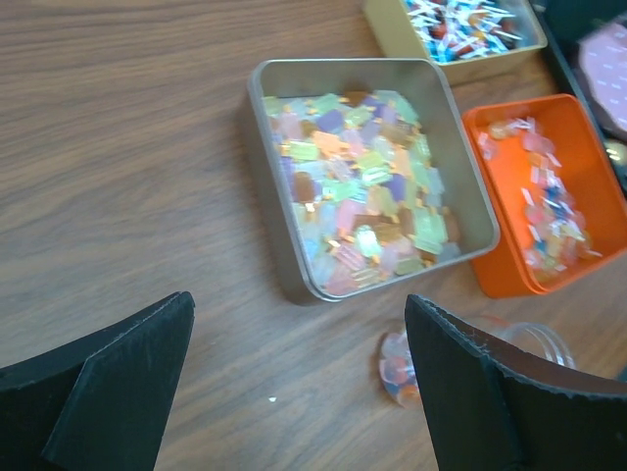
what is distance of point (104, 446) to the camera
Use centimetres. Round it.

9 centimetres

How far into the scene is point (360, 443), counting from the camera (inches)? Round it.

12 inches

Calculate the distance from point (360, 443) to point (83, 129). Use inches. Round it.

13 inches

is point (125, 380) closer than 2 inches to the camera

No

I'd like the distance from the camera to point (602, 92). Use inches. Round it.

21 inches

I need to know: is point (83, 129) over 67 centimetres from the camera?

No

